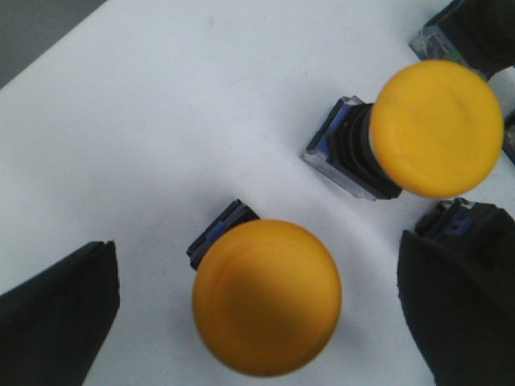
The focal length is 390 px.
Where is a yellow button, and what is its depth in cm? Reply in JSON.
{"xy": [267, 289], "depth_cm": 9.8}
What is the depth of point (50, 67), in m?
0.164
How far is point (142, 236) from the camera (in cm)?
16.7
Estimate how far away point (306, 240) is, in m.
0.101
